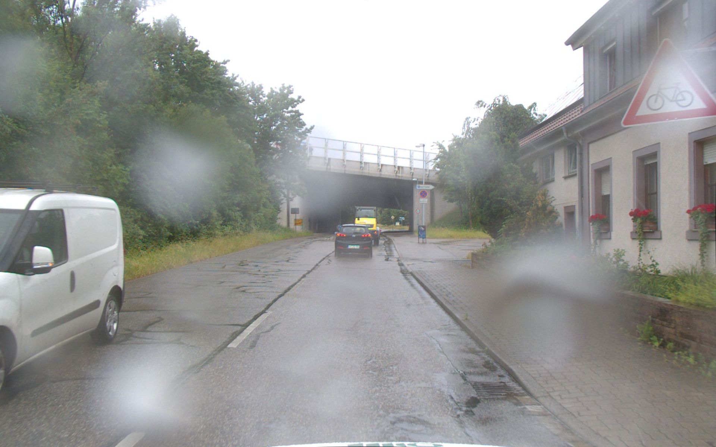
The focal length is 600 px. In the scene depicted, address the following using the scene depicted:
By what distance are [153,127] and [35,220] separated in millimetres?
23591

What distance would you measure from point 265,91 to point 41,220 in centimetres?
5588

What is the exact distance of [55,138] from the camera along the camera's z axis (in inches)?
578

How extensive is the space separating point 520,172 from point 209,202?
1798 cm

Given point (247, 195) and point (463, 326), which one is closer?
point (463, 326)

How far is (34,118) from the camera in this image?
15.5 m

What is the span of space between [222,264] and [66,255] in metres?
14.6

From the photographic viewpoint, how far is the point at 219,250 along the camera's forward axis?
87.2 feet

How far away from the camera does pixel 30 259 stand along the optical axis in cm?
525

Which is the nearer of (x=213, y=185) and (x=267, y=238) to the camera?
(x=213, y=185)

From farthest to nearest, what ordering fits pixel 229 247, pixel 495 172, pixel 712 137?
pixel 229 247
pixel 495 172
pixel 712 137

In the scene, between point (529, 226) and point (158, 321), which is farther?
point (529, 226)

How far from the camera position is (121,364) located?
6.19m

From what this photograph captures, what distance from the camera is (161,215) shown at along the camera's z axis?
25.4 metres

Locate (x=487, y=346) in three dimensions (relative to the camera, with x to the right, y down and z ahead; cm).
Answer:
(158, 154, 767)

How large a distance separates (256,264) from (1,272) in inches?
623

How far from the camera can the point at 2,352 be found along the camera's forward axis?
4802 mm

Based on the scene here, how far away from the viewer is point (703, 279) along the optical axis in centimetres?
731

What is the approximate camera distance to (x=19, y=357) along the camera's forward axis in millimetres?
5043

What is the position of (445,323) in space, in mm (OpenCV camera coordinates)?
(1277, 1547, 9385)

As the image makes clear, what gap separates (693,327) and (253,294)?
326 inches

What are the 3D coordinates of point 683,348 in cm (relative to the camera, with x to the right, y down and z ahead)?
(347, 133, 653)

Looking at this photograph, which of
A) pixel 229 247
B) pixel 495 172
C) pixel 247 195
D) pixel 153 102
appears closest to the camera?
pixel 495 172
